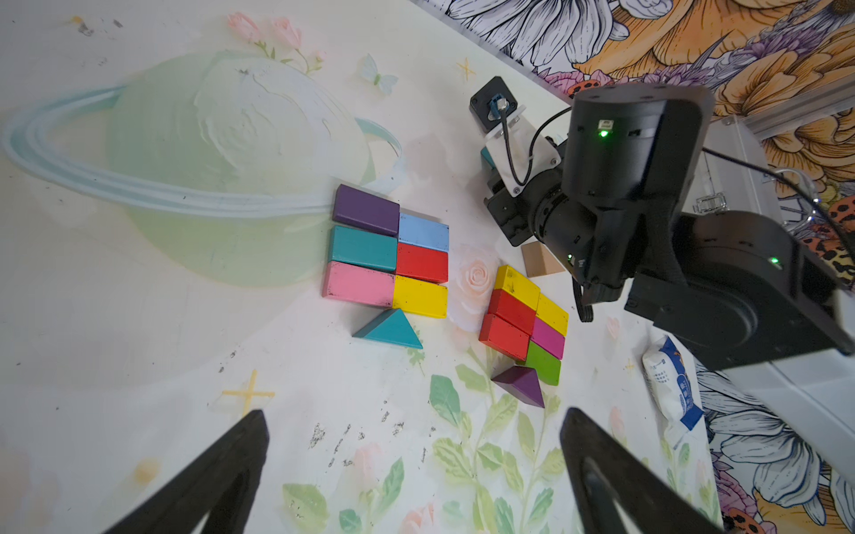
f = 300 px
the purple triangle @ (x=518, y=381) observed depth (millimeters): 313
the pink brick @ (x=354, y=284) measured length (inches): 2.4
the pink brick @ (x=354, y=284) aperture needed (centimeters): 2.9
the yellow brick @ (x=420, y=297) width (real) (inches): 1.2
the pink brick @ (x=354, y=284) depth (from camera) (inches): 10.1
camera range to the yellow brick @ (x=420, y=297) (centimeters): 28.7
